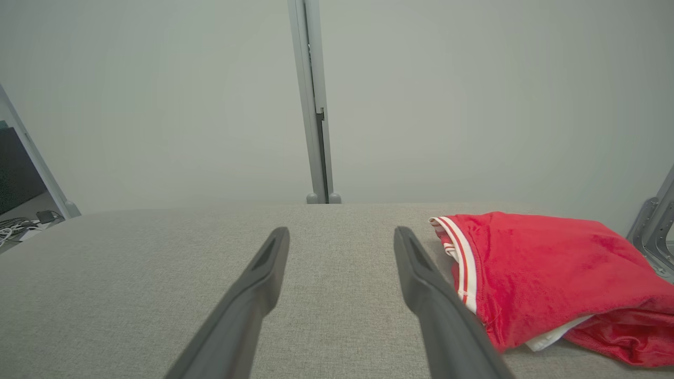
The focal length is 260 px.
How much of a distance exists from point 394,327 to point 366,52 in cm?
64.2

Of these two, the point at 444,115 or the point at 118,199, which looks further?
the point at 118,199

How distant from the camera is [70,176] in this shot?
2.989 feet

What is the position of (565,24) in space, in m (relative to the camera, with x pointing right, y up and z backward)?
(0.530, 0.428, -0.562)

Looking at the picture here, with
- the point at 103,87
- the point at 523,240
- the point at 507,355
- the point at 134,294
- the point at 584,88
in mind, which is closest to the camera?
the point at 507,355

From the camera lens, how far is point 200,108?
2.478 ft

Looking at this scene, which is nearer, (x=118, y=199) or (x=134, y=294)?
(x=134, y=294)

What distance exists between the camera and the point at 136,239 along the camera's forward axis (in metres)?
0.438

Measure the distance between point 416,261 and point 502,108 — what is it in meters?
0.763

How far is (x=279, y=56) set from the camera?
0.672m

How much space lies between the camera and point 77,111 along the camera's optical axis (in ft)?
2.593

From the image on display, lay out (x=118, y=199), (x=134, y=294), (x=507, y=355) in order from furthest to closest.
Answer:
(x=118, y=199) → (x=134, y=294) → (x=507, y=355)

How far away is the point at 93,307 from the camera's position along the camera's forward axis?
0.997ft

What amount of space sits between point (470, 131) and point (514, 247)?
20.94 inches

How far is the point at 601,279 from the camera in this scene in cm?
23.1

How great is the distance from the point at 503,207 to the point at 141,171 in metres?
1.060

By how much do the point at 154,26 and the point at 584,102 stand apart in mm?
1133

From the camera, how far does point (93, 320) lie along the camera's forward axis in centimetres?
28.6

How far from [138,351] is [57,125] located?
101.2cm

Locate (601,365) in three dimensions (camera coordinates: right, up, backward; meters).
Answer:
(0.228, -0.133, -0.208)

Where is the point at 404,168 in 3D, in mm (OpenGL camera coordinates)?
(207, 127, -776)

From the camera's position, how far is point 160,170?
86.7 centimetres

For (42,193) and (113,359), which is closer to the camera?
(113,359)
